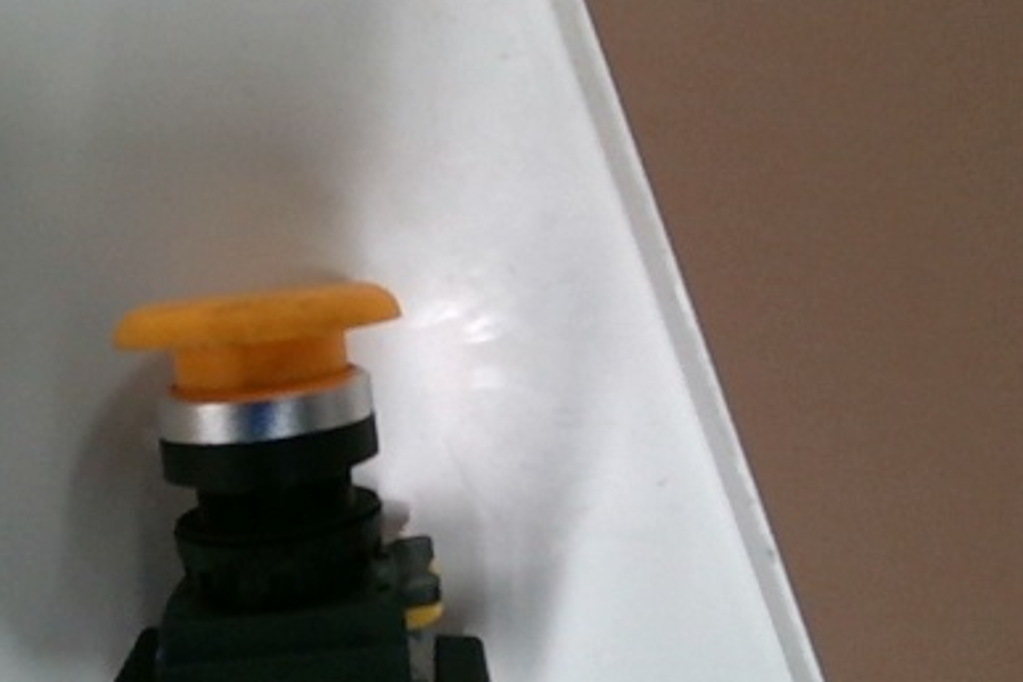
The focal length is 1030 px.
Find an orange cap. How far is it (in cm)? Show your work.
Position in the image: (239, 344)
Edges: (254, 295), (264, 395)
Apparent size = √((264 - 254)² + (395 - 295)²) = 100 px
True size ≈ 1.3 cm
Depth = focal length · true size / apparent size = 1030 · 1.3 / 100 = 13.4 cm
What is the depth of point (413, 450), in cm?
16.2
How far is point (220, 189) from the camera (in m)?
0.158
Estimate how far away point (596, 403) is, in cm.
16.5
